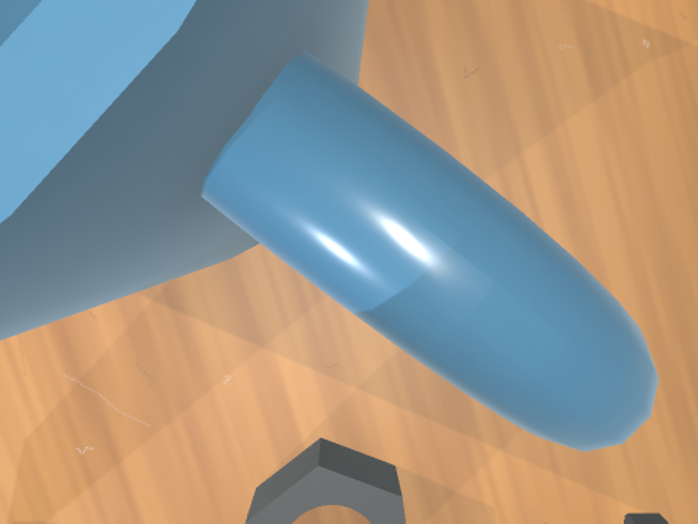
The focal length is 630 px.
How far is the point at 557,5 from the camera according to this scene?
0.112m

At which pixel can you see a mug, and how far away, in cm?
(275,152), 3.0 cm

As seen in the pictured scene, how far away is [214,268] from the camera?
4.48 inches

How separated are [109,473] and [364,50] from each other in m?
0.088

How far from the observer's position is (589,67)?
0.112 metres

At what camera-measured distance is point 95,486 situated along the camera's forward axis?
0.381 ft

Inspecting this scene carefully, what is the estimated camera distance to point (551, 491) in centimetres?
11.7

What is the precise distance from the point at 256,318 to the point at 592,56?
0.077m

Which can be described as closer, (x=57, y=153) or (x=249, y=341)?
(x=57, y=153)

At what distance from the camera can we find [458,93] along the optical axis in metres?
0.112

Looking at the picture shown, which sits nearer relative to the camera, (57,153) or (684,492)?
(57,153)

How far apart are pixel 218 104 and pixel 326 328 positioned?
92 mm

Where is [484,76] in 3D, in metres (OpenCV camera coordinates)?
(0.024, -0.033, 0.112)

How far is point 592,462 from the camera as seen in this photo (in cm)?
11.7

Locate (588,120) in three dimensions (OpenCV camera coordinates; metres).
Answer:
(0.044, -0.026, 0.113)

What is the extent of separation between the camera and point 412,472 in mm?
117

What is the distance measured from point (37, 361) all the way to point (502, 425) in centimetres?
8.4
